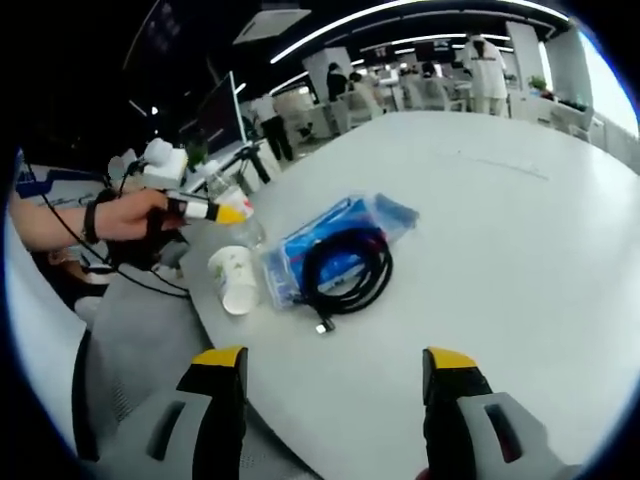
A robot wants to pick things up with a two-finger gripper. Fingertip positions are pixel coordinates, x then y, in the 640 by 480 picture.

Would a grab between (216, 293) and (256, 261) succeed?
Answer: Yes

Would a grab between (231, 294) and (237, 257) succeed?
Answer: No

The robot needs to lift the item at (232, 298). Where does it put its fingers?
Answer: [[214, 294], [258, 262]]

